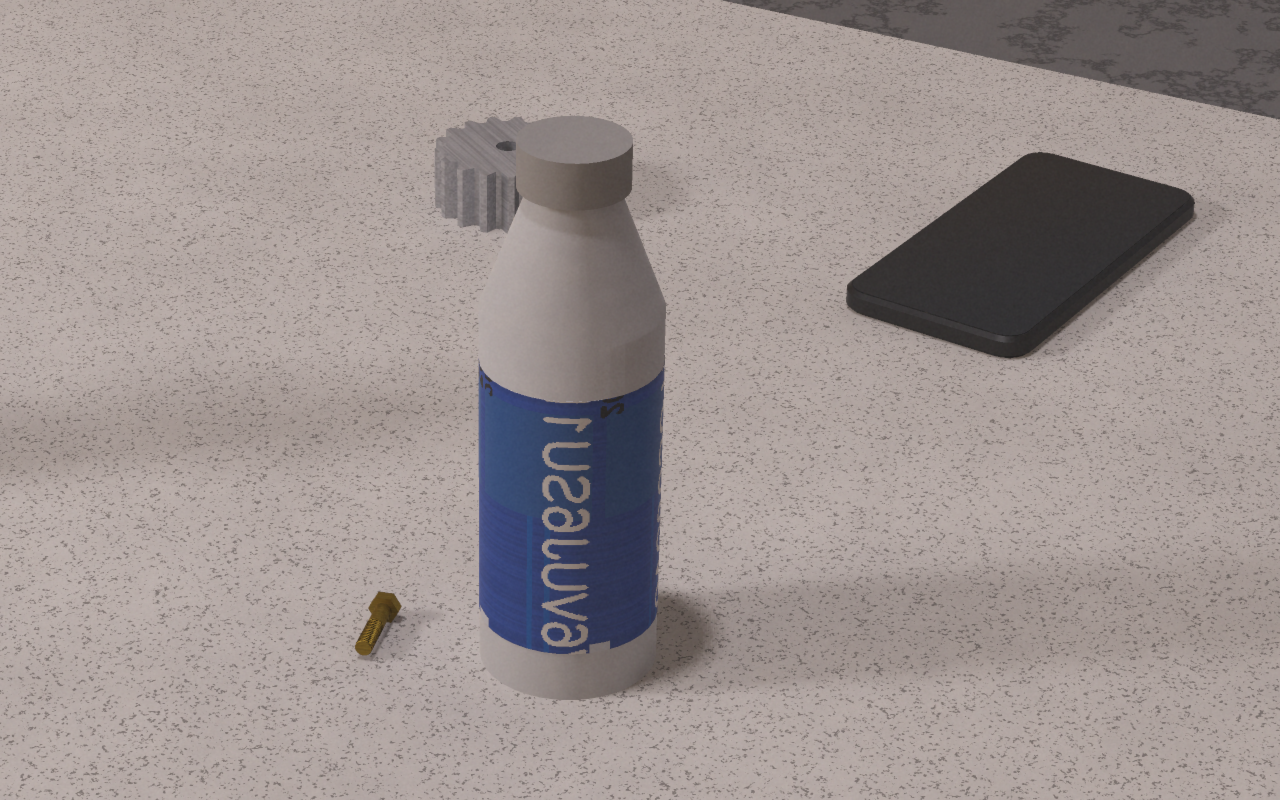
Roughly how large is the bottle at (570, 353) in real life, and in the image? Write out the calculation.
Actual size ≈ 16.1 cm
Edges: (565, 699), (575, 116)
Size in the image = √((575 − 565)² + (699 − 116)²) = 583 px
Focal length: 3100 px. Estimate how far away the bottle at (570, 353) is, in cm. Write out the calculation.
Depth = focal length × actual size ÷ size in the image = 3100 × 16.1 ÷ 583 = 85.6 cm
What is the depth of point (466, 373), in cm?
101.0
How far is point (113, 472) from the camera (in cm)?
94.9
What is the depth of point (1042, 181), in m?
1.13
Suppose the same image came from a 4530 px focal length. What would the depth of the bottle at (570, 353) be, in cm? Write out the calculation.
Depth = focal length × actual size ÷ size in the image = 4530 × 16.1 ÷ 583 = 125.1 cm
